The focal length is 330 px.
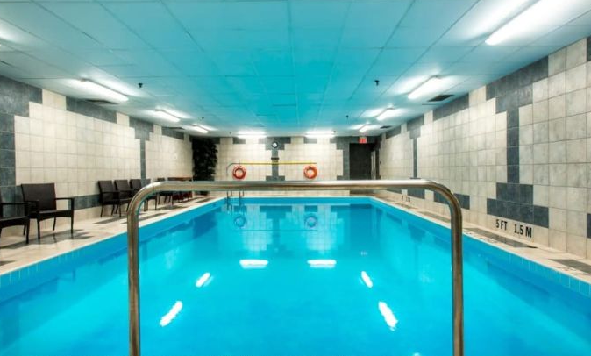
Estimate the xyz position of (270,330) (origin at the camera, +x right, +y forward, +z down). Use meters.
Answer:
(-0.19, 2.47, 1.13)

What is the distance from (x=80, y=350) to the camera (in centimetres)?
221

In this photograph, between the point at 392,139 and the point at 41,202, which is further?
the point at 392,139

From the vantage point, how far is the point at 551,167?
14.7ft

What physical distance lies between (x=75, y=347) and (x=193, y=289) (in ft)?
3.96

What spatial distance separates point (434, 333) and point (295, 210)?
740cm

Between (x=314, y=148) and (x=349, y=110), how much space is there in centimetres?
609

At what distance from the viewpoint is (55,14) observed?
3316 mm

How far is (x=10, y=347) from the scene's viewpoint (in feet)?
7.44

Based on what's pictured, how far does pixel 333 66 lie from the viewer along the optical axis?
16.4 ft

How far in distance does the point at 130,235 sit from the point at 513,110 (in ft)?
19.3

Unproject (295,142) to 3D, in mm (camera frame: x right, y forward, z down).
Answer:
(20, 14582, -1558)

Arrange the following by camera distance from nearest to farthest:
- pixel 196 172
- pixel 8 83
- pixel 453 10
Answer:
1. pixel 453 10
2. pixel 8 83
3. pixel 196 172

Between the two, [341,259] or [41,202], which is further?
[41,202]

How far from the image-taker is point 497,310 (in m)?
2.85

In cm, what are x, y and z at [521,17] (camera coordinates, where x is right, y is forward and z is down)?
(230, 340, -163)

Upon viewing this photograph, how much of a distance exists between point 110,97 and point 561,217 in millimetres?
8052

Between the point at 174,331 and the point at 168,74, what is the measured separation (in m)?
4.17

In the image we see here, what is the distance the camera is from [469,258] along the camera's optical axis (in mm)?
4516

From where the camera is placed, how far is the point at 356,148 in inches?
615

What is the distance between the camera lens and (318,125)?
37.9 ft

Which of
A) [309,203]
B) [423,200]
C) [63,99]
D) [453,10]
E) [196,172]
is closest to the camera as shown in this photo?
[453,10]

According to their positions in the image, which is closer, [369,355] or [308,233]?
[369,355]
